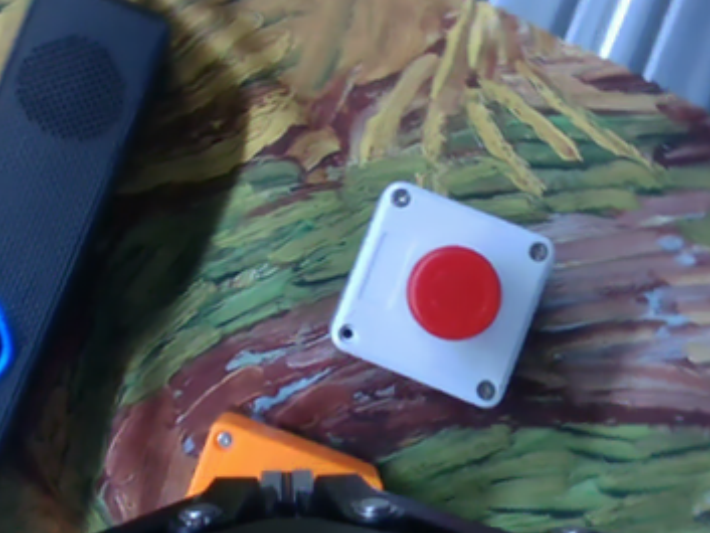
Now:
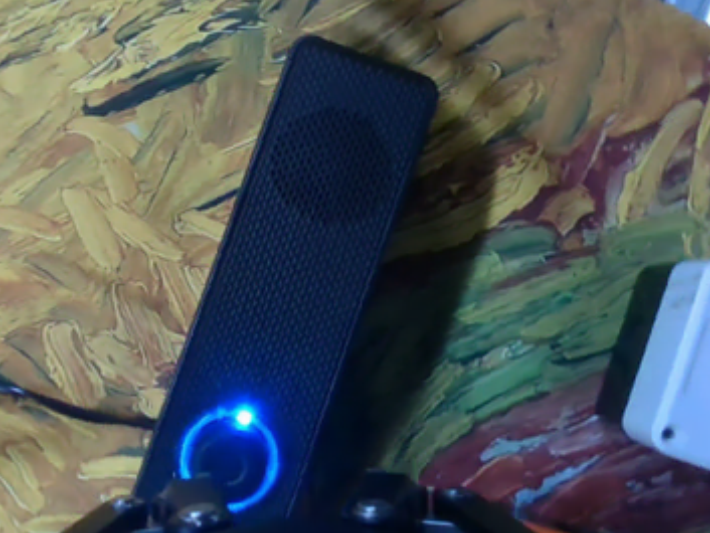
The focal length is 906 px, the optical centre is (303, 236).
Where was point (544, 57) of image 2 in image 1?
[300, 10]
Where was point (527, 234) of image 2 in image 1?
[276, 167]
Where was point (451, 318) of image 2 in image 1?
[208, 242]
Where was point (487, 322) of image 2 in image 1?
[239, 247]
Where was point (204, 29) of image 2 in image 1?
out of view
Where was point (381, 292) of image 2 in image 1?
[142, 215]
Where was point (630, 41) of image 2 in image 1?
out of view
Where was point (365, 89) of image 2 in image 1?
[103, 22]
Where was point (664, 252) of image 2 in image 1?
hidden
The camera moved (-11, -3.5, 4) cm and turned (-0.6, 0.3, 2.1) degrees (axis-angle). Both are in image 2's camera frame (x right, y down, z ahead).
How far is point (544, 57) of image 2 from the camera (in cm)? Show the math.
Same point in image 1: (300, 10)
Lens distortion: small
Corrected for the turn = (300, 10) rotated by (0.6, -0.3, -2.1) degrees = (287, 0)
Shift in x = 287 - 544 = -257 px
Pixels from centre = 287 - 303 = -16 px
Depth = (focal length * move right - pixels from centre * move ahead) / shift = (906 * (-11) - (-16) * 4) / (-257) = (-9966 - (-64)) / (-257) = -9902 / (-257) = 38.5 cm
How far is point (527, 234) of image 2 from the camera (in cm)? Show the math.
Same point in image 1: (276, 167)
Lens distortion: small
Corrected for the turn = (276, 167) rotated by (0.6, -0.3, -2.1) degrees = (269, 159)
Shift in x = 269 - 527 = -258 px
Pixels from centre = 269 - 303 = -34 px
Depth = (focal length * move right - pixels from centre * move ahead) / shift = (906 * (-11) - (-34) * 4) / (-258) = (-9966 - (-136)) / (-258) = -9830 / (-258) = 38.1 cm
